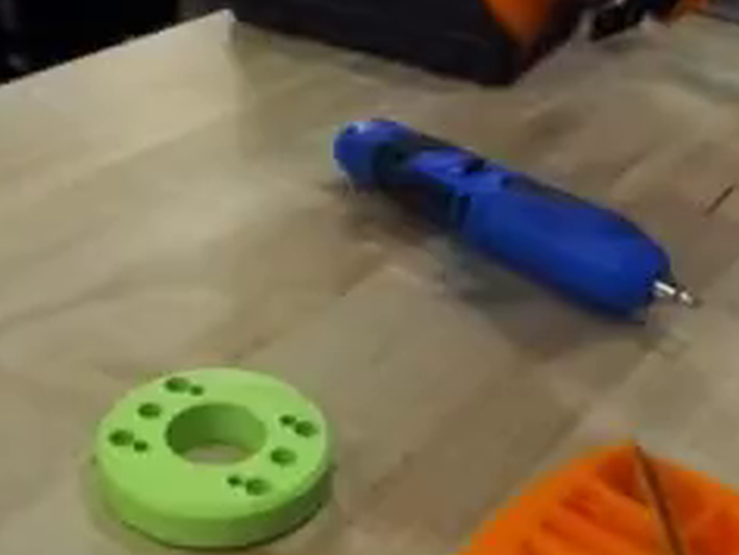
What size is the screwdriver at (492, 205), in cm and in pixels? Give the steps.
True size ≈ 21.3 cm
Edge pixels: (343, 131), (689, 304)
Size in the image = √((689 - 343)² + (304 - 131)²) = 387 px
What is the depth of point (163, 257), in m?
0.573
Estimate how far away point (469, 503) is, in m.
0.439
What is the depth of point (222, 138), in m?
0.691
